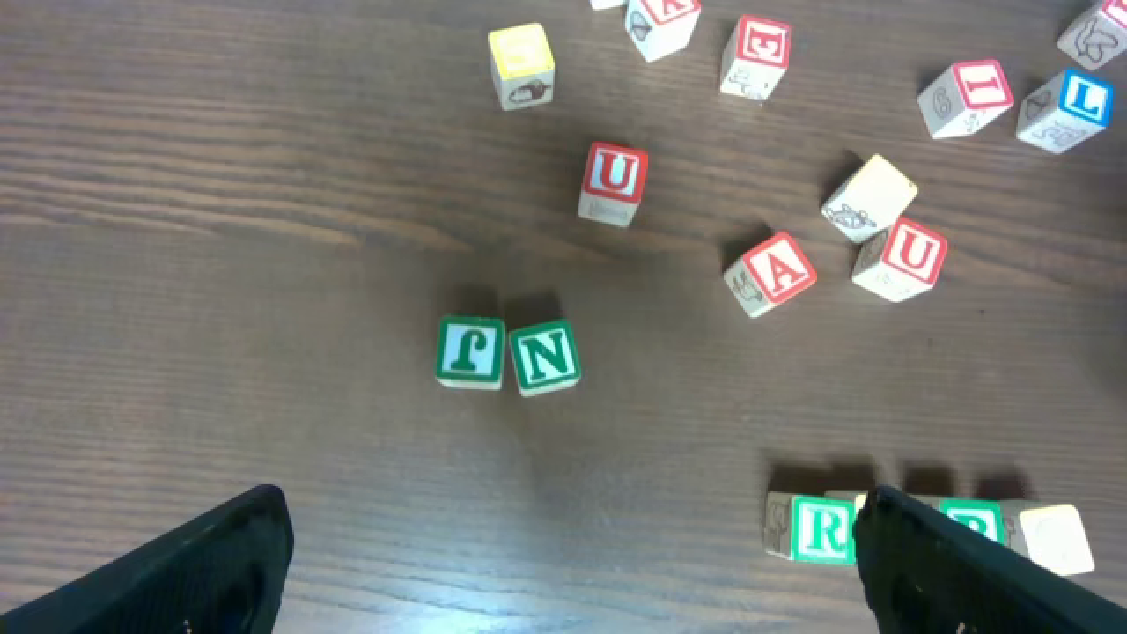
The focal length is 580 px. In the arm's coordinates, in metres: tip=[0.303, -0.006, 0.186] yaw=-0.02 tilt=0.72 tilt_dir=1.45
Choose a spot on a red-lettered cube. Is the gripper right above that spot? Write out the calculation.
Red-lettered cube: pixel (772, 273)
Spot straight below the gripper: (528, 488)
Error right in the picture: about 0.117 m
Error up in the picture: about 0.105 m
Picture right, in the arm's axes = (cos(yaw), sin(yaw)) = (cos(-0.02), sin(-0.02)) = (1.000, -0.020)
Picture up, in the arm's axes = (-sin(yaw), cos(yaw)) = (0.020, 1.000)
Move = error right * picture right + error up * picture up = 0.117 * (1.000, -0.020) + 0.105 * (0.020, 1.000) = (0.119, 0.103) m
Goal = tip + move = (0.303, -0.006) + (0.119, 0.103) = (0.422, 0.097) m
Length of the move = sqrt(0.119^2 + 0.103^2) = 0.157 m
Lined up (within 0.02 m)? 0.157 >= 0.02, so no
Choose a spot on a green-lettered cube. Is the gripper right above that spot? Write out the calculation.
Green-lettered cube: pixel (471, 335)
Spot straight below the gripper: (528, 488)
Error right in the picture: about -0.029 m
Error up in the picture: about 0.069 m
Picture right, in the arm's axes = (cos(yaw), sin(yaw)) = (cos(-0.02), sin(-0.02)) = (1.000, -0.020)
Picture up, in the arm's axes = (-sin(yaw), cos(yaw)) = (0.020, 1.000)
Move = error right * picture right + error up * picture up = -0.029 * (1.000, -0.020) + 0.069 * (0.020, 1.000) = (-0.028, 0.070) m
Goal = tip + move = (0.303, -0.006) + (-0.028, 0.070) = (0.275, 0.064) m
Length of the move = sqrt((-0.028)^2 + 0.070^2) = 0.075 m
Lined up (within 0.02 m)? 0.075 >= 0.02, so no
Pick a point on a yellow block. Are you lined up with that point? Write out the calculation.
Yellow block: pixel (518, 44)
Spot straight below the gripper: (528, 488)
Error right in the picture: about -0.014 m
Error up in the picture: about 0.227 m
Picture right, in the arm's axes = (cos(yaw), sin(yaw)) = (cos(-0.02), sin(-0.02)) = (1.000, -0.020)
Picture up, in the arm's axes = (-sin(yaw), cos(yaw)) = (0.020, 1.000)
Move = error right * picture right + error up * picture up = -0.014 * (1.000, -0.020) + 0.227 * (0.020, 1.000) = (-0.009, 0.227) m
Goal = tip + move = (0.303, -0.006) + (-0.009, 0.227) = (0.294, 0.221) m
Length of the move = sqrt((-0.009)^2 + 0.227^2) = 0.227 m
Lined up (within 0.02 m)? 0.227 >= 0.02, so no
